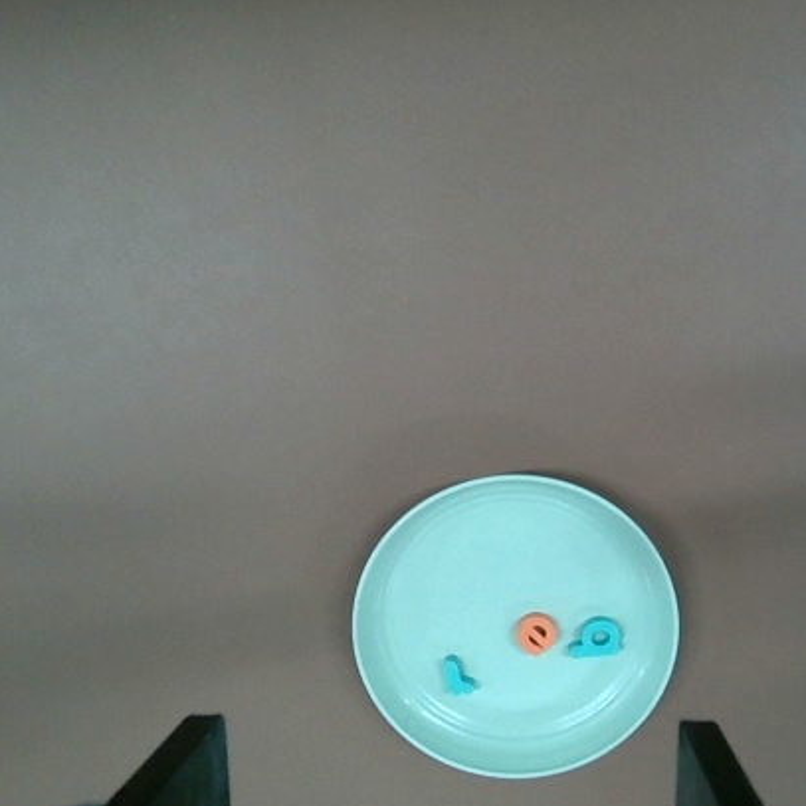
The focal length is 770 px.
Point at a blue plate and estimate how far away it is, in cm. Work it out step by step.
Pixel: (498, 549)
Edges: (353, 626), (678, 626)
Apparent span = 678 − 353 = 325 px
True span ≈ 19.8 cm
Depth = focal length × true span ÷ apparent span = 770 × 19.8 ÷ 325 = 46.9 cm
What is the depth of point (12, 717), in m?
0.509
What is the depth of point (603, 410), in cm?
45.9
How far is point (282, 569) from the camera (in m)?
0.484
